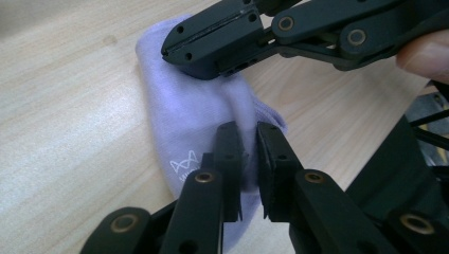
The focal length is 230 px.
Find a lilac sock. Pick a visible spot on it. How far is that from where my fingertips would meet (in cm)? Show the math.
Where the fingertips would meet: at (244, 142), depth ≈ 11.4 cm
Lilac sock: at (185, 116), depth ≈ 8.9 cm
Forward = object depth - fingertip depth = 8.9 - 11.4 = -2.5 cm
Right of the fingertips ≈ -2.5 cm
Down from the fingertips ≈ -1.1 cm
Total distance = √(forward² + right² + down²) = √((-2.5)² + (-2.5)² + (-1.1)²) = 3.7 cm
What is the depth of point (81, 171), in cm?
10.1
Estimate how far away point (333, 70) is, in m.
0.164
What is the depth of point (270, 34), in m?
0.084
